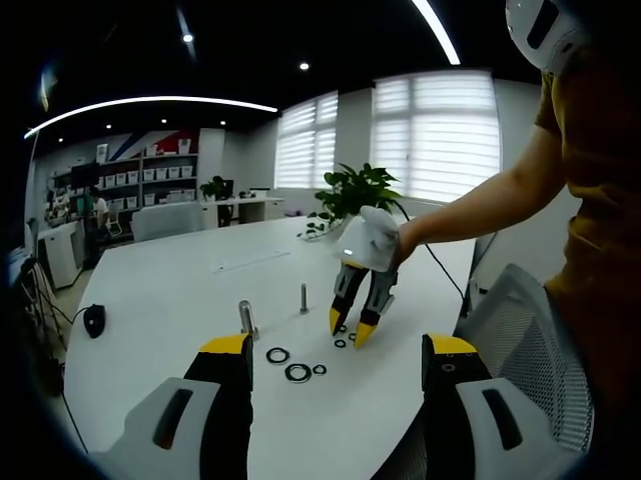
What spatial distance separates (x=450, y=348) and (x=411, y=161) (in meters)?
2.678

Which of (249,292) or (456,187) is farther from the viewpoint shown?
(456,187)

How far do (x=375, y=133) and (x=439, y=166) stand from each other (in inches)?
39.76

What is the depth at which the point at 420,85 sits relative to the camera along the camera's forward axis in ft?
6.553

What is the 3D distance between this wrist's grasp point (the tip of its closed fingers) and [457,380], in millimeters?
72

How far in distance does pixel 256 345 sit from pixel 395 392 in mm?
219

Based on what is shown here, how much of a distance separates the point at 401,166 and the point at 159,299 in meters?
2.693

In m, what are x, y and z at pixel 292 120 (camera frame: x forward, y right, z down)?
(3.710, -0.778, -2.518)

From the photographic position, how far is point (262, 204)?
2.822m

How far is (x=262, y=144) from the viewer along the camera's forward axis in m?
4.329

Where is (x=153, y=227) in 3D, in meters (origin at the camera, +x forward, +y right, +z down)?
(1.093, -1.241, -0.122)

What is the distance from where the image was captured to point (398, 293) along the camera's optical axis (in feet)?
1.653

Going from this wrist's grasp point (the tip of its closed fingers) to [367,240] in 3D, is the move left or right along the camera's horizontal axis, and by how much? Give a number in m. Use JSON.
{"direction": "right", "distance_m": 0.037}

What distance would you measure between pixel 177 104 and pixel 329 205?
457.5 centimetres

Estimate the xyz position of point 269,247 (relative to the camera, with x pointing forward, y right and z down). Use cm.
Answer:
(82.1, -24.5, 1.0)

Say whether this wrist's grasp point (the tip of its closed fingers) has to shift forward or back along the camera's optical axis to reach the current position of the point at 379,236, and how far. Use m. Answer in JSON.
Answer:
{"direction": "forward", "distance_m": 0.118}

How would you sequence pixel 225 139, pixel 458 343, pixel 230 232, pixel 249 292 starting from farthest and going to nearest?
pixel 225 139 → pixel 230 232 → pixel 249 292 → pixel 458 343

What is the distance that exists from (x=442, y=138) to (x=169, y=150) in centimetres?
495.6

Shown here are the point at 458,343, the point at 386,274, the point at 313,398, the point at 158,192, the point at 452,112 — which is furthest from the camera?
the point at 158,192

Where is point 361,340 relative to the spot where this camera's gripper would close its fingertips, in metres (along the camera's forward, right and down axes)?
(0.176, 0.041, 0.084)

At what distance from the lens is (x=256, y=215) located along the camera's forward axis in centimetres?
284.6

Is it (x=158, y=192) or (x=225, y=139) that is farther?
(x=225, y=139)

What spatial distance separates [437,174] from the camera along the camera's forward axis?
2.177 metres

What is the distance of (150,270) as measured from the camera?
48.5 cm

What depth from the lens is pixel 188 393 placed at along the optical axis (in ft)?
0.161

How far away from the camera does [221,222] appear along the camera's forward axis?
2537mm

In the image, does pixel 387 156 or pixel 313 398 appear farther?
pixel 387 156
